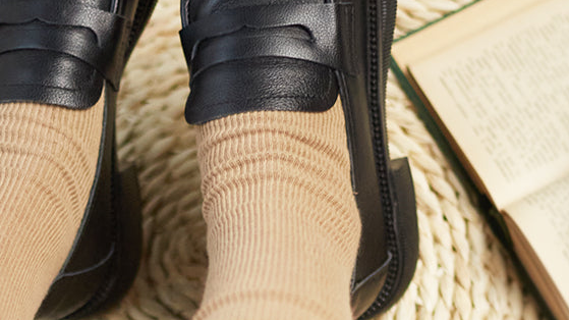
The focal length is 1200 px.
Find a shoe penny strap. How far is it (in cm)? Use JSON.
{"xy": [269, 43], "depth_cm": 54.0}
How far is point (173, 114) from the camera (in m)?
0.616
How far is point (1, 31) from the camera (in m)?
0.568
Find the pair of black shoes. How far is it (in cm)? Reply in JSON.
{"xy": [236, 7], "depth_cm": 54.9}
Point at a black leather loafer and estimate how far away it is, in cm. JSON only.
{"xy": [64, 3], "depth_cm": 56.3}
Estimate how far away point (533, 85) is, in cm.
59.0
